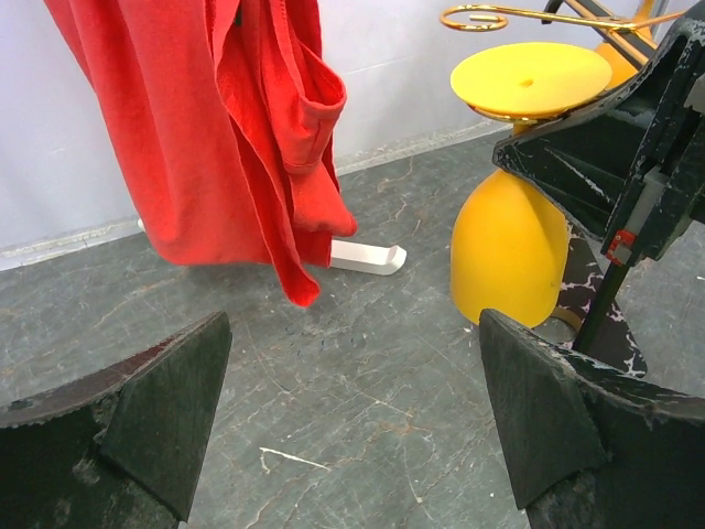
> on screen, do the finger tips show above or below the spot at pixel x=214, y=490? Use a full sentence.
In the image, the finger tips are above the spot at pixel x=214, y=490.
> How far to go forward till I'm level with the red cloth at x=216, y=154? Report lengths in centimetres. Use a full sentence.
Ignoring sideways offset, the red cloth at x=216, y=154 is ahead of the fingertips along the gripper's axis by 21.1 cm.
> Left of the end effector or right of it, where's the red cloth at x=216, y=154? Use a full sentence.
To center on the red cloth at x=216, y=154, the arm must translate left.
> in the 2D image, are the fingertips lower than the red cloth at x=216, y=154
Yes.
